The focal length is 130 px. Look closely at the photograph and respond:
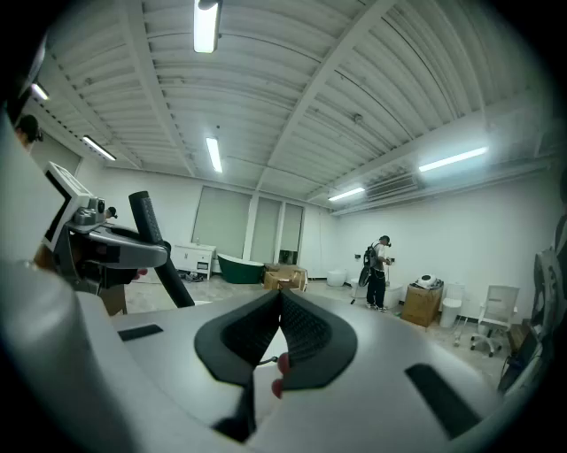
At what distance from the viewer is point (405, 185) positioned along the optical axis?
7.363 ft

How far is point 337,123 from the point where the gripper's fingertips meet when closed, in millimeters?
2263

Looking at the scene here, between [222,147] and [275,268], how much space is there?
313.2 centimetres

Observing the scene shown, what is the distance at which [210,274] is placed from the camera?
334.9cm

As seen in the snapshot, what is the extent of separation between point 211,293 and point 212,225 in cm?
207.8

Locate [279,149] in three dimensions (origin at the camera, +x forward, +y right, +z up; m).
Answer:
(2.127, -0.092, 1.276)

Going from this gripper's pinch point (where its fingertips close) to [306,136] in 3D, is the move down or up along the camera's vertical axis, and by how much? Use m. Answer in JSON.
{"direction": "up", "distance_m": 1.517}

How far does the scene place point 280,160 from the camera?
109.97 inches

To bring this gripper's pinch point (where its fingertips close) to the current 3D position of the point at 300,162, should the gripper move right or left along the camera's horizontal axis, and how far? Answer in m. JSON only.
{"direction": "right", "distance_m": 0.358}

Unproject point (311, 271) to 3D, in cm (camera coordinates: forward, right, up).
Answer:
(463.9, 96.4, -172.7)

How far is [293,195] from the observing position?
4.45 metres

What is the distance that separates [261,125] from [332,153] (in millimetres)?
1384

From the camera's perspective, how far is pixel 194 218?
3.51 metres

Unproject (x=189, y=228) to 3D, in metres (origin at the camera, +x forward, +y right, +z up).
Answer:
(3.431, -2.813, -0.146)

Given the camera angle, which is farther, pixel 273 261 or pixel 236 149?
pixel 273 261

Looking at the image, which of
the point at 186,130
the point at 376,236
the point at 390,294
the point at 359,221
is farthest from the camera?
the point at 359,221

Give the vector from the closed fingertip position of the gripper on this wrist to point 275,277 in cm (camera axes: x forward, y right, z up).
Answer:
(270.7, -20.8, -113.2)

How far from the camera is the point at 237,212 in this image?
408.4 centimetres

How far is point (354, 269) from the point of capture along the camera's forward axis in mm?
4027

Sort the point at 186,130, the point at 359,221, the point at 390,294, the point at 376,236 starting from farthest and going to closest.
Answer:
the point at 359,221, the point at 376,236, the point at 390,294, the point at 186,130

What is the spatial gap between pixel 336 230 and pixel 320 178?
8.599 feet

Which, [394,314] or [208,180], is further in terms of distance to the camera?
[208,180]

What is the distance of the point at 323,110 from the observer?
4.698ft

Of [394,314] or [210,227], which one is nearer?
[394,314]

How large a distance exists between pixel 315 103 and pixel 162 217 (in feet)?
15.06

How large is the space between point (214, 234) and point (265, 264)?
1781mm

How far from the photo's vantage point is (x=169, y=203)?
3250 millimetres
